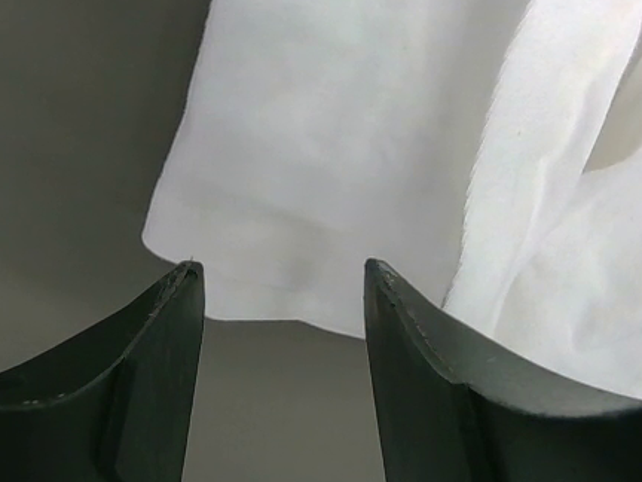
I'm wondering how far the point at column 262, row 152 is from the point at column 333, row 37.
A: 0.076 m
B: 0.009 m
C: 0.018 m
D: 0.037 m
D
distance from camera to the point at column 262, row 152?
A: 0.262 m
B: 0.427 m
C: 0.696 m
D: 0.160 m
D
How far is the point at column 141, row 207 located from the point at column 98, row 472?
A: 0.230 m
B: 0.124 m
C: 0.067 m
B
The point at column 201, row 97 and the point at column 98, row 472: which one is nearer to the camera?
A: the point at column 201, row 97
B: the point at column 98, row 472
B
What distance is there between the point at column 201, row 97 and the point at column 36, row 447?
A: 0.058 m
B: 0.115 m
B
